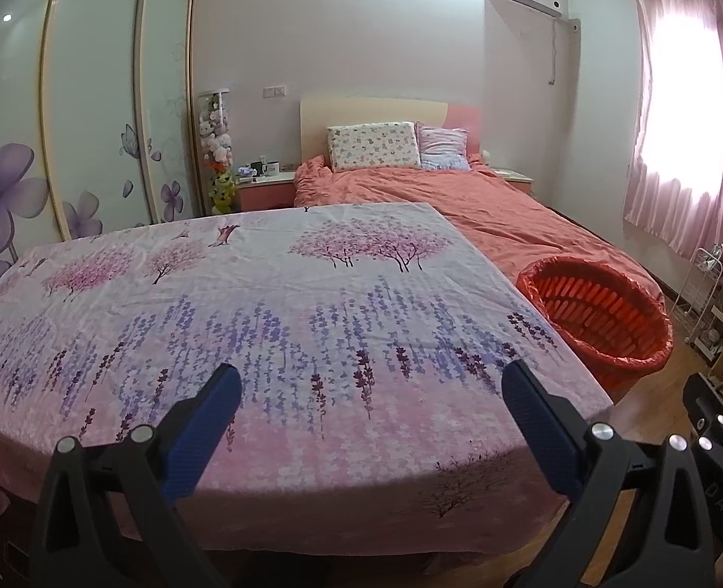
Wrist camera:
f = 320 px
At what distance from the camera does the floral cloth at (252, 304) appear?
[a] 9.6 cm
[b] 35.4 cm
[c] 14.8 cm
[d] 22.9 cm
[b] 35.4 cm
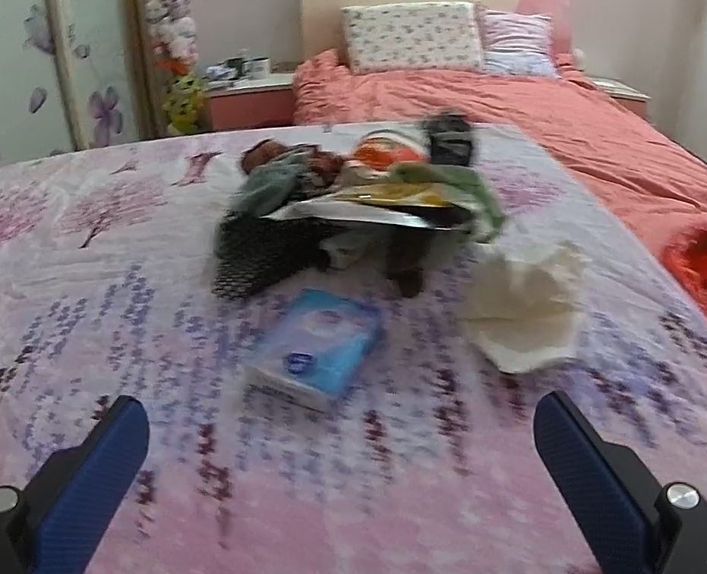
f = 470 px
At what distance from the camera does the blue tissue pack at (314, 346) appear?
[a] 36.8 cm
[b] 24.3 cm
[b] 24.3 cm
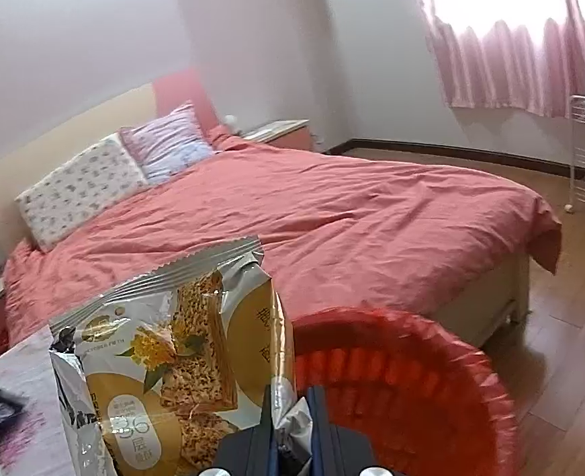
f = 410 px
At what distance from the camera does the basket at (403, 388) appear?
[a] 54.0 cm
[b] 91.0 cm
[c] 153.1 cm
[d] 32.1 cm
[d] 32.1 cm
